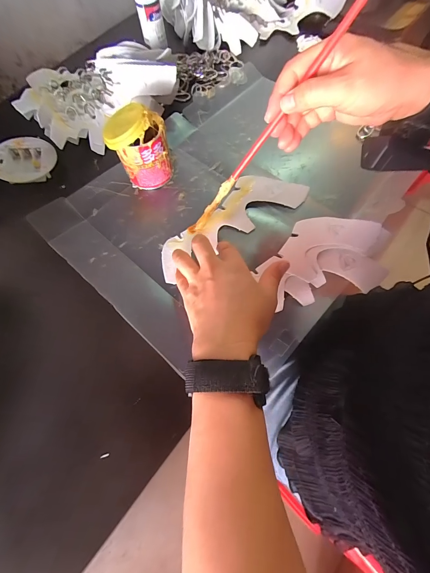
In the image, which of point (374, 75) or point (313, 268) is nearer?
point (374, 75)

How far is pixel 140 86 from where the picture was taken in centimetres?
39.9

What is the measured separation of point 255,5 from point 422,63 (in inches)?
17.69

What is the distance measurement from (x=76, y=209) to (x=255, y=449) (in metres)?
0.359

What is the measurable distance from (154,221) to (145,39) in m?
0.369

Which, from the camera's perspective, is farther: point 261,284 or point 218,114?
point 218,114

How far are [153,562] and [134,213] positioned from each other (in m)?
1.022

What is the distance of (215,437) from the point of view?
179mm

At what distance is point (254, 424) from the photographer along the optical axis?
18.3cm

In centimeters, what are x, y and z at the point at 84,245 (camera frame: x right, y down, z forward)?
(-16.6, -5.2, 35.6)

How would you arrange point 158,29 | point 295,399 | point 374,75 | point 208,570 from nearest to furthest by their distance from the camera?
point 208,570, point 374,75, point 295,399, point 158,29

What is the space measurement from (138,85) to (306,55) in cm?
26.6

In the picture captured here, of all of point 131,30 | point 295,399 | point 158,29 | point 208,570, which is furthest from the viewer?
point 131,30

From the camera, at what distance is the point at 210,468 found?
171mm

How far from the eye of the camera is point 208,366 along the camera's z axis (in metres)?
0.198

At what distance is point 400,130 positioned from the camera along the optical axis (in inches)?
10.11

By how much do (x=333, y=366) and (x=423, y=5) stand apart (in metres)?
0.718

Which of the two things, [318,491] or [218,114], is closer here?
[318,491]

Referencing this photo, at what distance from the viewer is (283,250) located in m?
0.333

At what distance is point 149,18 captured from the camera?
1.515ft

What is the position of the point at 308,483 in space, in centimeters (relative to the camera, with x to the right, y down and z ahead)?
(11.7, 24.7, 35.1)

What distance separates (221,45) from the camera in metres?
0.509

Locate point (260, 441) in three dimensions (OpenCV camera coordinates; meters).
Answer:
(0.029, 0.100, 0.181)
